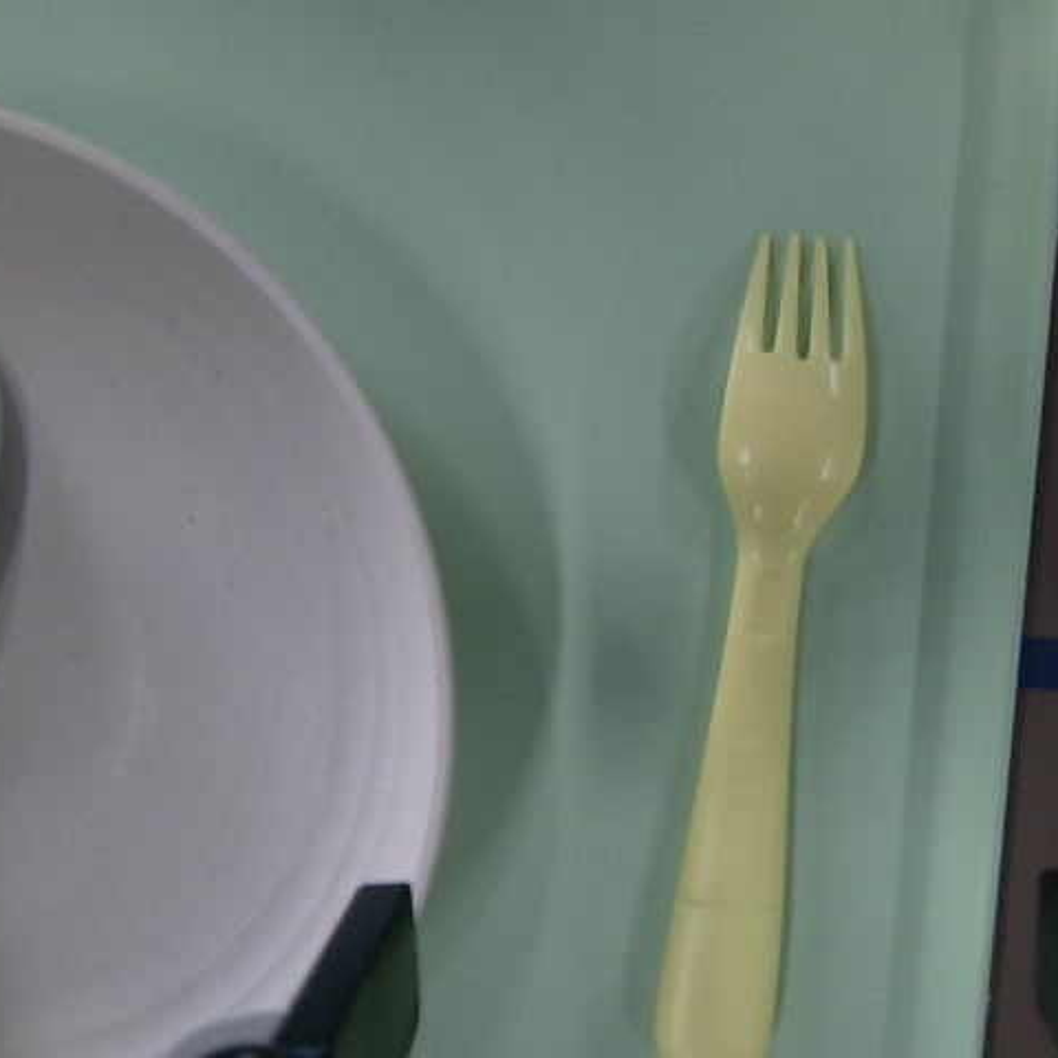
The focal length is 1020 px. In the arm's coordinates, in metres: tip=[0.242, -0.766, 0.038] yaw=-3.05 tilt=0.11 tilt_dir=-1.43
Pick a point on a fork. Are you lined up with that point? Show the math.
Fork: at (794, 406)
Going straight down, the gripper lands at: (712, 851)
Offset right in the picture ≈ 0.015 m
Offset up in the picture ≈ 0.080 m
Picture right, in the arm's axes = (cos(yaw), sin(yaw)) = (cos(-3.05), sin(-3.05)) = (-0.996, -0.091)
Picture up, in the arm's axes = (-sin(yaw), cos(yaw)) = (0.091, -0.996)
Move = offset right * picture right + offset up * picture up = 0.015 * (-0.996, -0.091) + 0.080 * (0.091, -0.996) = (-0.008, -0.081) m
Target = tip + move = (0.242, -0.766) + (-0.008, -0.081) = (0.234, -0.847) m
Distance to move = sqrt((-0.008)^2 + (-0.081)^2) = 0.081 m
Lined up (within 0.02 m)? 0.081 >= 0.02, so no
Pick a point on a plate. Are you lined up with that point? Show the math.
Plate: at (195, 699)
Going straight down, the gripper lands at: (712, 851)
Offset right in the picture ≈ -0.095 m
Offset up in the picture ≈ 0.030 m
Picture right, in the arm's axes = (cos(yaw), sin(yaw)) = (cos(-3.05), sin(-3.05)) = (-0.996, -0.091)
Picture up, in the arm's axes = (-sin(yaw), cos(yaw)) = (0.091, -0.996)
Move = offset right * picture right + offset up * picture up = -0.095 * (-0.996, -0.091) + 0.030 * (0.091, -0.996) = (0.097, -0.021) m
Target = tip + move = (0.242, -0.766) + (0.097, -0.021) = (0.339, -0.787) m
Distance to move = sqrt(0.097^2 + (-0.021)^2) = 0.099 m
Lined up (within 0.02 m)? 0.099 >= 0.02, so no
